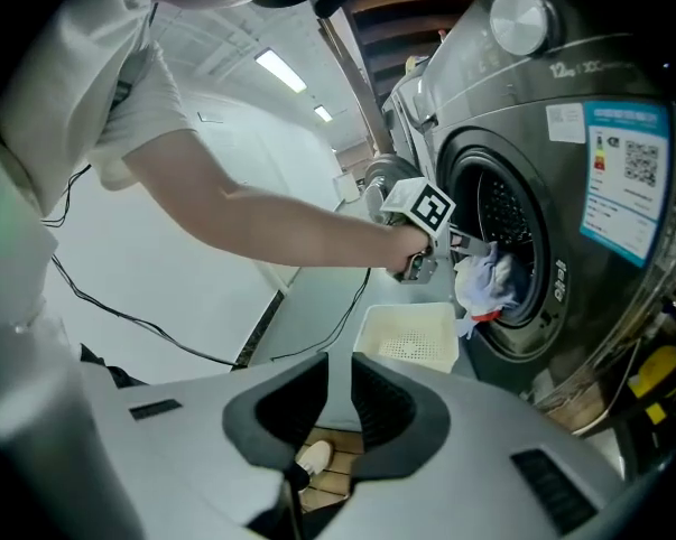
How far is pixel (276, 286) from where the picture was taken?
Depth: 137.8 cm.
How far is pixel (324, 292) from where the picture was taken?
Depth: 128.2 cm.
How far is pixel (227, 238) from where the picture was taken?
Depth: 19.8 cm.
